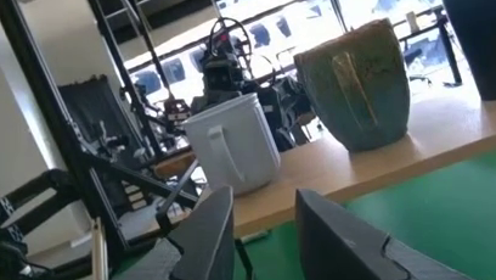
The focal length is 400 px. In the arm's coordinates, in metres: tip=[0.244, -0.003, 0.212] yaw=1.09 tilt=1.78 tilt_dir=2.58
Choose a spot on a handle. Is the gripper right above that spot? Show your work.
Handle: pixel (218, 143)
Where the gripper would land: below the picture
Offset right in the picture ~ -0.038 m
Offset up in the picture ~ 0.288 m
Picture right, in the arm's axes = (cos(yaw), sin(yaw)) = (cos(1.09), sin(1.09)) = (0.462, 0.887)
Picture up, in the arm's axes = (-sin(yaw), cos(yaw)) = (-0.887, 0.462)
Move = offset right * picture right + offset up * picture up = -0.038 * (0.462, 0.887) + 0.288 * (-0.887, 0.462) = (-0.273, 0.099) m
Target = tip + move = (0.244, -0.003) + (-0.273, 0.099) = (-0.029, 0.096) m
Distance to move = sqrt((-0.273)**2 + 0.099**2) = 0.290 m
Lined up (within 0.02 m)? 0.290 >= 0.02, so no
